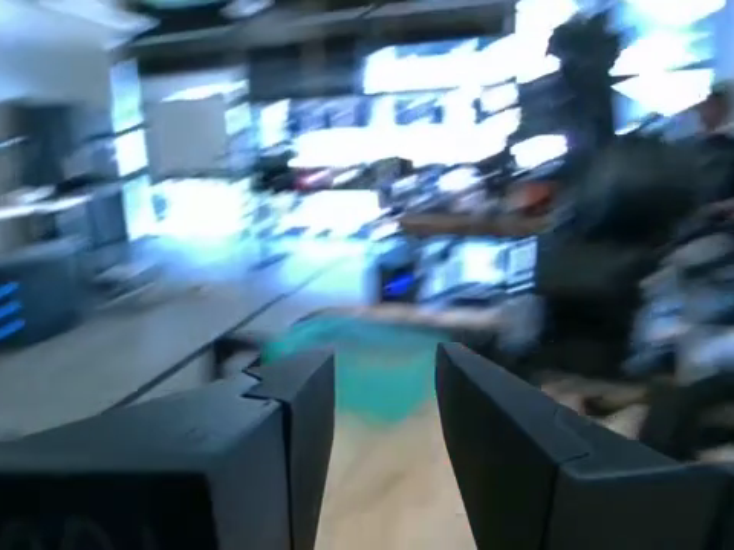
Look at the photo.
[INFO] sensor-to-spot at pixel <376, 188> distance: 3.87 m
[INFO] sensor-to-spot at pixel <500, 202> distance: 1.96 m
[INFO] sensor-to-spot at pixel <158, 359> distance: 2.74 m
